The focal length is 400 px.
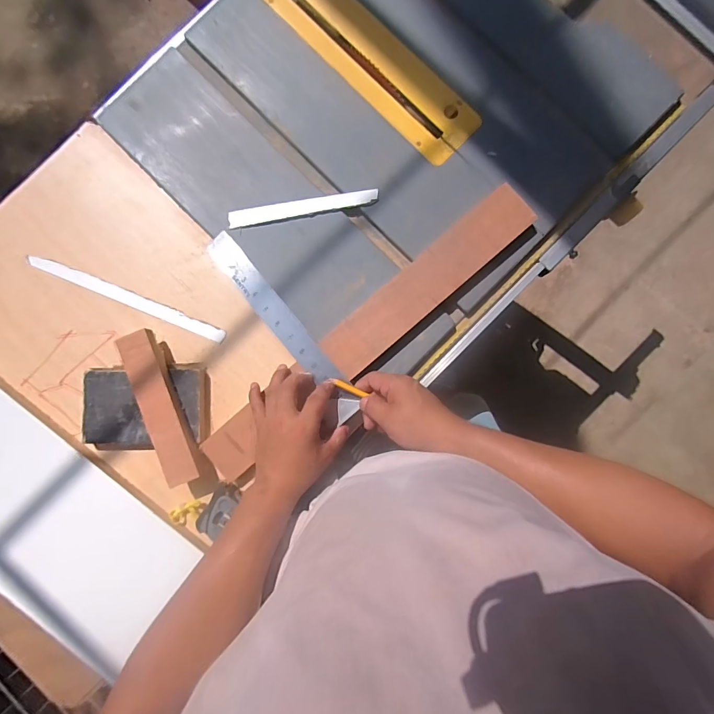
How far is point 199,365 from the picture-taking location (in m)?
0.552

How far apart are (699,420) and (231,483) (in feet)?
4.805

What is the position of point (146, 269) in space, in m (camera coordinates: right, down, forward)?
(-0.295, -0.122, 0.557)

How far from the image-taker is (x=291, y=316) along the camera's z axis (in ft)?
1.760

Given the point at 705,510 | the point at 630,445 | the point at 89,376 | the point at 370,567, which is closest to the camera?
the point at 370,567

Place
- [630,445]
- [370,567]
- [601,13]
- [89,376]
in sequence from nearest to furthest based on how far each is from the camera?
1. [370,567]
2. [89,376]
3. [630,445]
4. [601,13]

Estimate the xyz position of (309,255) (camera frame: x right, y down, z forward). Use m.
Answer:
(-0.067, -0.143, 0.558)

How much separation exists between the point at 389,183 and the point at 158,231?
32.9 cm

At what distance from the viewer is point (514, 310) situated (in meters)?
1.387

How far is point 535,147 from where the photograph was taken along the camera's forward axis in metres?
0.560

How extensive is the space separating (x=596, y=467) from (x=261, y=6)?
73.8cm

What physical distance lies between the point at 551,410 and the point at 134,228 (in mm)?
1286

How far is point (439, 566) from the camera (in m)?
0.248

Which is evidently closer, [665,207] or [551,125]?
[551,125]

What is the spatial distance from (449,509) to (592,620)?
0.105 meters

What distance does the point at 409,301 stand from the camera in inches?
20.96

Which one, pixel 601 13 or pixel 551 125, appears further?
pixel 601 13

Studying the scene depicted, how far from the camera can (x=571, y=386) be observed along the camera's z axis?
131.7cm

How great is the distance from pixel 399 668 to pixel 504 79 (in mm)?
691

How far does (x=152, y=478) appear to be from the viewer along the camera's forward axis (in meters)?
0.558

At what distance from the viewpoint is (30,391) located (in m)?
0.554

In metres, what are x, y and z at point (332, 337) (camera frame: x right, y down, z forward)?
(-0.032, -0.026, 0.529)
